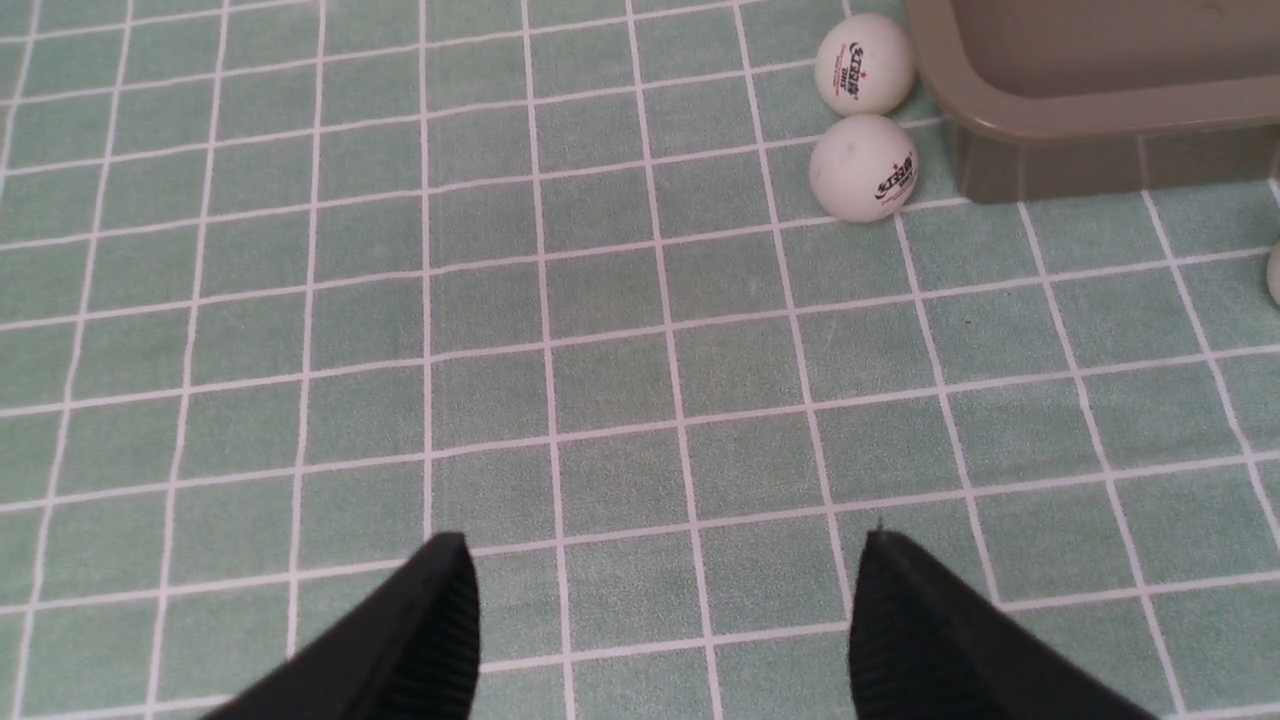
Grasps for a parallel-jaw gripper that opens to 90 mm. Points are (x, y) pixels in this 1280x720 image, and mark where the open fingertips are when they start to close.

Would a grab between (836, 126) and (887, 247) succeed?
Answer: Yes

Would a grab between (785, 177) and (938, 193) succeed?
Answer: No

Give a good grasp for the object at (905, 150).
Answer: [[812, 261], [910, 112]]

